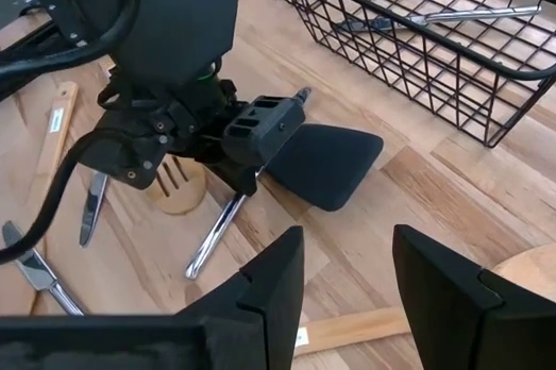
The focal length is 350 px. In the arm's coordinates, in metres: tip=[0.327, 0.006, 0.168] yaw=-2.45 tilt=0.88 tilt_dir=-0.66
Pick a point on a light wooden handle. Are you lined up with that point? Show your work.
Light wooden handle: at (325, 334)
Where the gripper would land if lowered straight down: (399, 311)
Gap right in the image ≈ -0.055 m
Gap up in the image ≈ -0.016 m
Image right, in the arm's axes = (cos(yaw), sin(yaw)) = (cos(-2.45), sin(-2.45)) = (-0.770, -0.638)
Image up, in the arm's axes = (-sin(yaw), cos(yaw)) = (0.638, -0.770)
Move = gap right · image right + gap up · image up = -0.055 · (-0.770, -0.638) + (-0.016) · (0.638, -0.770) = (0.032, 0.047) m
New position = tip + move = (0.327, 0.006) + (0.032, 0.047) = (0.359, 0.053) m
Length of the move = √(0.032² + 0.047²) = 0.057 m
Lined up (within 0.02 m)? 0.057 ≥ 0.02, so no
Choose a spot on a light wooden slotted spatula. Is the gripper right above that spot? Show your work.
Light wooden slotted spatula: at (177, 190)
Where the gripper would land if lowered straight down: (399, 311)
Gap right in the image ≈ -0.204 m
Gap up in the image ≈ 0.117 m
Image right, in the arm's axes = (cos(yaw), sin(yaw)) = (cos(-2.45), sin(-2.45)) = (-0.770, -0.638)
Image up, in the arm's axes = (-sin(yaw), cos(yaw)) = (0.638, -0.770)
Move = gap right · image right + gap up · image up = -0.204 · (-0.770, -0.638) + 0.117 · (0.638, -0.770) = (0.232, 0.040) m
New position = tip + move = (0.327, 0.006) + (0.232, 0.040) = (0.559, 0.046) m
Length of the move = √(0.232² + 0.040²) = 0.235 m
Lined up (within 0.02 m)? 0.235 ≥ 0.02, so no
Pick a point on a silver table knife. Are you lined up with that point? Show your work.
Silver table knife: at (32, 265)
Where the gripper would land if lowered straight down: (399, 311)
Gap right in the image ≈ -0.346 m
Gap up in the image ≈ 0.049 m
Image right, in the arm's axes = (cos(yaw), sin(yaw)) = (cos(-2.45), sin(-2.45)) = (-0.770, -0.638)
Image up, in the arm's axes = (-sin(yaw), cos(yaw)) = (0.638, -0.770)
Move = gap right · image right + gap up · image up = -0.346 · (-0.770, -0.638) + 0.049 · (0.638, -0.770) = (0.298, 0.183) m
New position = tip + move = (0.327, 0.006) + (0.298, 0.183) = (0.625, 0.189) m
Length of the move = √(0.298² + 0.183²) = 0.350 m
Lined up (within 0.02 m)? 0.350 ≥ 0.02, so no
